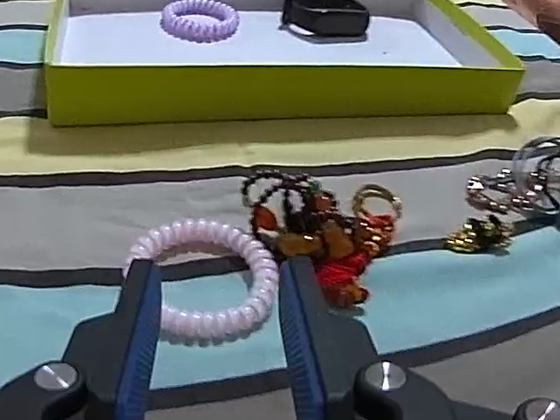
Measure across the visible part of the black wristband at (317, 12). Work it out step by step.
Physical span ≈ 6.2 cm
Edge pixels: (282, 6), (369, 22)
Span in the image = √((369 − 282)² + (22 − 6)²) = 88 px
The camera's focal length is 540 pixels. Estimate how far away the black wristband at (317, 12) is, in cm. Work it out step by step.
Depth = focal length × physical span / span in the image = 540 × 6.2 / 88 = 38.0 cm
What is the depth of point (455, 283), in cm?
19.6
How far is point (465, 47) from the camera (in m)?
0.350
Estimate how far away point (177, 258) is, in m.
0.198
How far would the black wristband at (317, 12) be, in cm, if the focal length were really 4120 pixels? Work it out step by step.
Depth = focal length × physical span / span in the image = 4120 × 6.2 / 88 = 290.3 cm
